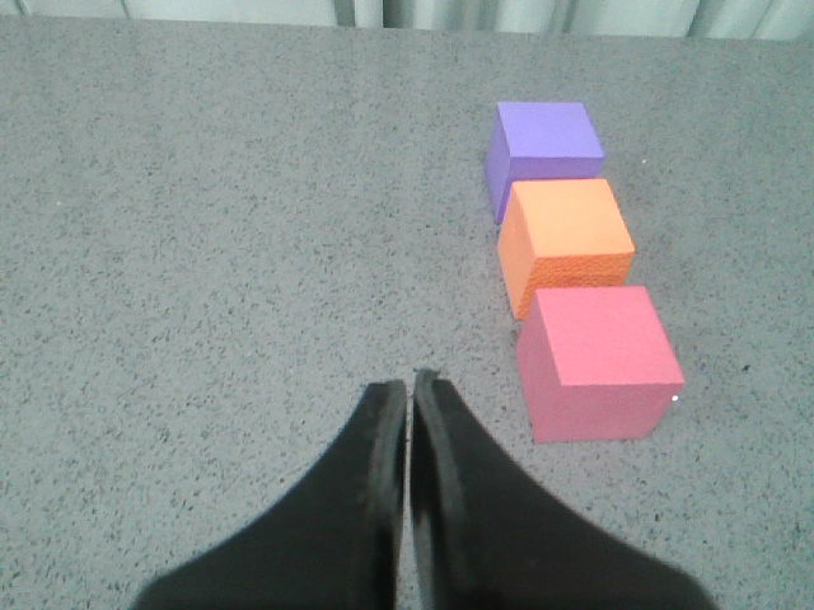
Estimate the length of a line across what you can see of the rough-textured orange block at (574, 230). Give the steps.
Physical size ~ 7.8 cm
Endpoints: (500, 256), (621, 214)
Size in pixels = sqrt((621 - 500)**2 + (256 - 214)**2) = 128 px
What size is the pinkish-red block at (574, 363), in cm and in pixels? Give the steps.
Physical size ~ 8.3 cm
Endpoints: (519, 366), (676, 359)
Size in pixels = sqrt((676 - 519)**2 + (366 - 359)**2) = 157 px
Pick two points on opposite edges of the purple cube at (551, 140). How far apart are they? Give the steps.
Physical size ~ 7.7 cm
Endpoints: (486, 168), (590, 124)
Size in pixels = sqrt((590 - 486)**2 + (168 - 124)**2) = 113 px
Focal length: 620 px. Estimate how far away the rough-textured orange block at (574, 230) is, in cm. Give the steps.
Distance = focal length * physical size / size in pixels = 620 * 7.8 / 128 = 37.8 cm
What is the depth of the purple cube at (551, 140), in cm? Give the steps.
Distance = focal length * physical size / size in pixels = 620 * 7.7 / 113 = 42.2 cm
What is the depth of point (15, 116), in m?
0.492
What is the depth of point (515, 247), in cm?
37.8
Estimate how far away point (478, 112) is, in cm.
52.7
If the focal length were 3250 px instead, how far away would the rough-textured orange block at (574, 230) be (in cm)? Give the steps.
Distance = focal length * physical size / size in pixels = 3250 * 7.8 / 128 = 198.0 cm
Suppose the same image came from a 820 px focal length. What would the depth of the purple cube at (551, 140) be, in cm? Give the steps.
Distance = focal length * physical size / size in pixels = 820 * 7.7 / 113 = 55.9 cm
